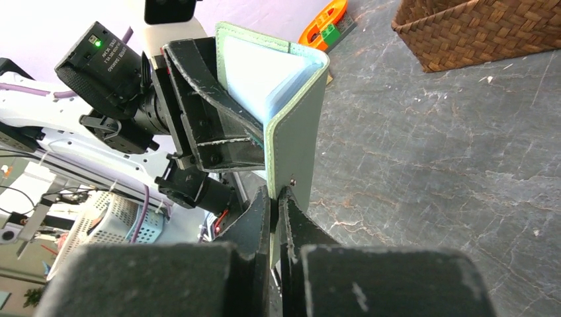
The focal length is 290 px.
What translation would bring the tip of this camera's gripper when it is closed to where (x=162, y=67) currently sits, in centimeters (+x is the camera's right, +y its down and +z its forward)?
(-8.4, -8.4, 5.8)

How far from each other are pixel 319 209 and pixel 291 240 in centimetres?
31.2

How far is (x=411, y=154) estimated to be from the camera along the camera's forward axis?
1.033ft

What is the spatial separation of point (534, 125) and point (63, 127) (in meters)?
0.507

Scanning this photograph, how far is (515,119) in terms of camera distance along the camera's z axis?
0.818 feet

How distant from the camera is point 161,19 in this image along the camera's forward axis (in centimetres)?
21.7

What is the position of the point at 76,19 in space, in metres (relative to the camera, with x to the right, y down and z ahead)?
(-0.433, -0.300, 0.605)

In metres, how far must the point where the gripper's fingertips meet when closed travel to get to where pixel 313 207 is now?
0.257

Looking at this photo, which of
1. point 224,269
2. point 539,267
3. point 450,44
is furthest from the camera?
point 450,44

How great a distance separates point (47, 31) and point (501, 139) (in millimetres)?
811

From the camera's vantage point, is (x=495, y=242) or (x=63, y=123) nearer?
(x=495, y=242)

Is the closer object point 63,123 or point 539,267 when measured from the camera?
point 539,267

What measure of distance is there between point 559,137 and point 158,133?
0.348 metres

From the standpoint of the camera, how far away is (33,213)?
2.496ft

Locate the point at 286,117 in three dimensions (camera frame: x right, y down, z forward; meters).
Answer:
(0.003, -0.017, 0.118)

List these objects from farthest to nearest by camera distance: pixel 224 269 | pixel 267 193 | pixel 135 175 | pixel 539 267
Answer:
pixel 135 175
pixel 539 267
pixel 267 193
pixel 224 269

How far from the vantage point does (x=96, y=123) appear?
315 millimetres

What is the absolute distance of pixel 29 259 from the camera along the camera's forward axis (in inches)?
129.11

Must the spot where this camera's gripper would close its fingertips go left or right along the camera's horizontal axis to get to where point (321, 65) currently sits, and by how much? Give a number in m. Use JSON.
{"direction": "right", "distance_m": 0.021}

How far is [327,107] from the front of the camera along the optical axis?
1.604ft

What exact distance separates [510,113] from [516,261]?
13.1cm

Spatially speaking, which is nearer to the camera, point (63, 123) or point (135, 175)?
point (63, 123)

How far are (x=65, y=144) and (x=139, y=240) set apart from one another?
445 mm

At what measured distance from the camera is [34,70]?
61.3 cm

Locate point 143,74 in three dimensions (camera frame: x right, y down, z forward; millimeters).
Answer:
(-124, -77, 259)

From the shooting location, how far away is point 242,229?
0.291 ft

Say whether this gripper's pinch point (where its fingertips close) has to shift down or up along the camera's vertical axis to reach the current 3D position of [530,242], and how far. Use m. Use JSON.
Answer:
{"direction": "down", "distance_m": 0.043}
